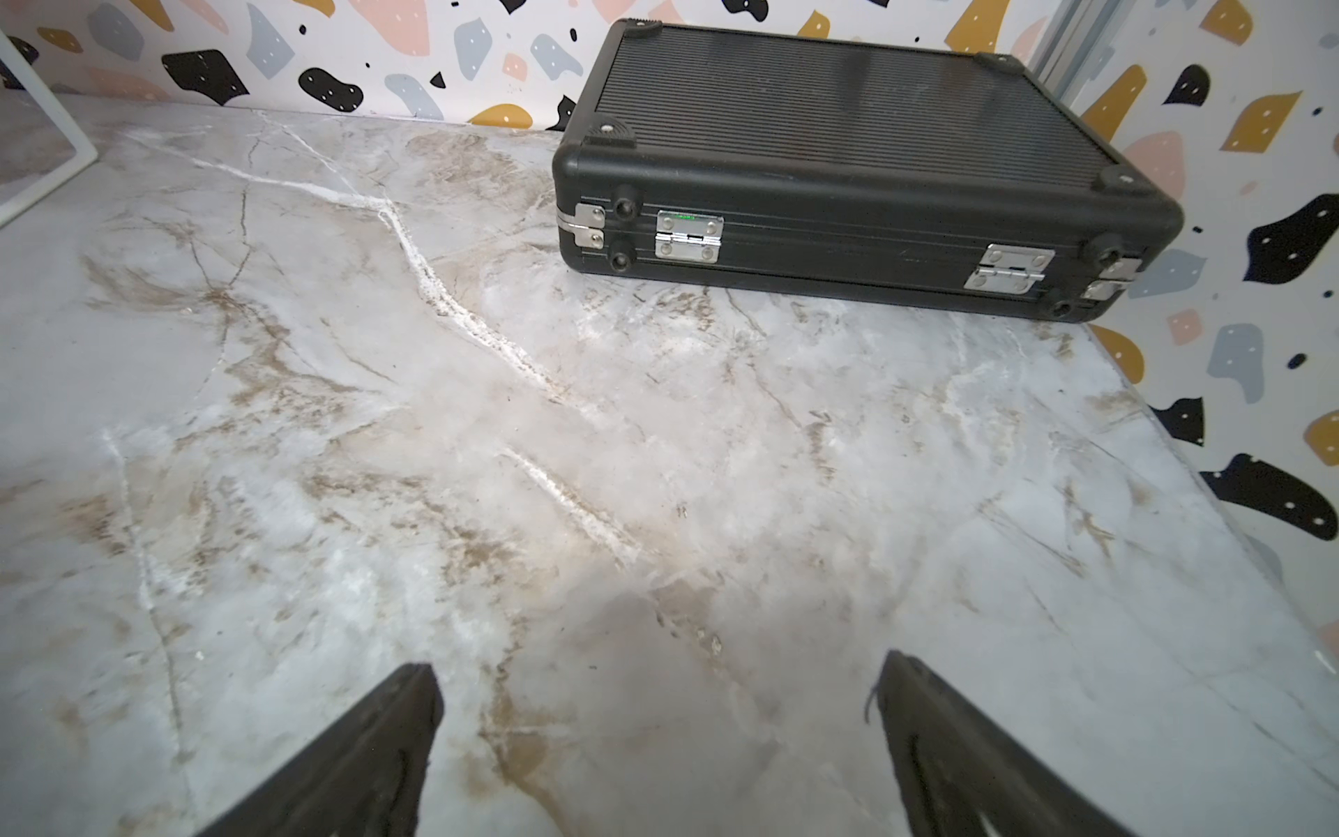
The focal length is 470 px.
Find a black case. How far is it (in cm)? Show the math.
Position in the image: (856, 167)
Edge pixels: (561, 139), (1178, 203)
Size in the image = √((1178 − 561)² + (203 − 139)²) = 620 px
Real size ≈ 28.5 cm
Distance = focal length × real size ÷ size in the image = 470 × 28.5 ÷ 620 = 21.6 cm
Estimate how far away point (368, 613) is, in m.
0.15
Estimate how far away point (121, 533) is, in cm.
16.2
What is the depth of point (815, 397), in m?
0.21
